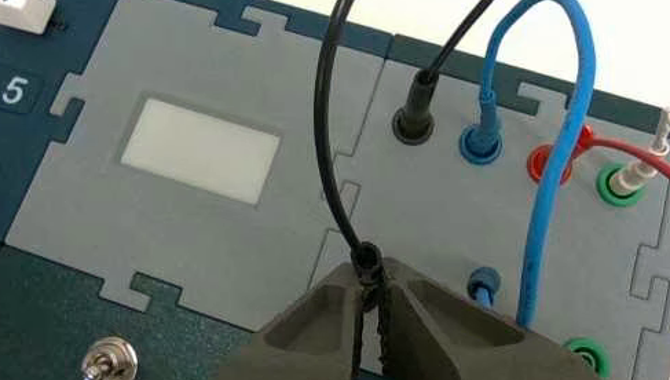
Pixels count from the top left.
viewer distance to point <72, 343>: 0.179 metres
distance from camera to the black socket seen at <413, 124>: 0.183 metres
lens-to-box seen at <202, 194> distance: 0.190 metres
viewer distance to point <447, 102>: 0.194 metres
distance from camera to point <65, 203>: 0.191 metres
